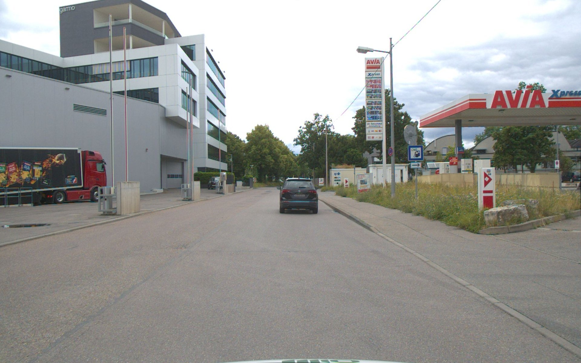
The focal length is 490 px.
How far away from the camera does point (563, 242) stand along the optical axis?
34.4ft

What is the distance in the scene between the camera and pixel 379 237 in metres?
12.9

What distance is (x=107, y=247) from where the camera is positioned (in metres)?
10.9

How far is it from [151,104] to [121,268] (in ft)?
152

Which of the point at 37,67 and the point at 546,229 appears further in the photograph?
the point at 37,67

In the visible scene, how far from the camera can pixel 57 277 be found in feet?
25.1

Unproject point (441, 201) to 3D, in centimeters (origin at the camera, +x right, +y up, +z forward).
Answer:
(469, -72, 1573)

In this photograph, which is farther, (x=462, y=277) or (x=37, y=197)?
(x=37, y=197)

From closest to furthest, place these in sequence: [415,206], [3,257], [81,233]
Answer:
[3,257]
[81,233]
[415,206]

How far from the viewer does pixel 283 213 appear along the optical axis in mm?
22543

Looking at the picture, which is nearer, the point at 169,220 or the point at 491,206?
the point at 491,206

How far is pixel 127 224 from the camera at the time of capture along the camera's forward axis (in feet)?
55.8

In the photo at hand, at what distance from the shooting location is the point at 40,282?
23.7ft

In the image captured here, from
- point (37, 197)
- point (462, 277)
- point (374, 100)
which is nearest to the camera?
point (462, 277)

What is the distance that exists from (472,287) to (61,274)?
6.30m

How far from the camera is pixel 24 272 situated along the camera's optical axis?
8.09 metres

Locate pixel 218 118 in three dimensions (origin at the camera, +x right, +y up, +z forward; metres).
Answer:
(-8.73, 6.56, 55.88)

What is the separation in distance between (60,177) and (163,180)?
28031 mm

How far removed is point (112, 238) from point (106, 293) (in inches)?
247

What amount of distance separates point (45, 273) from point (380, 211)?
15.0 m

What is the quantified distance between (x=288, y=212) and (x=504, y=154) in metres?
60.1

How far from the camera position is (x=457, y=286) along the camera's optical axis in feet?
23.0

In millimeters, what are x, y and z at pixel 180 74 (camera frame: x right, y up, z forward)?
(-13311, 11502, 56536)
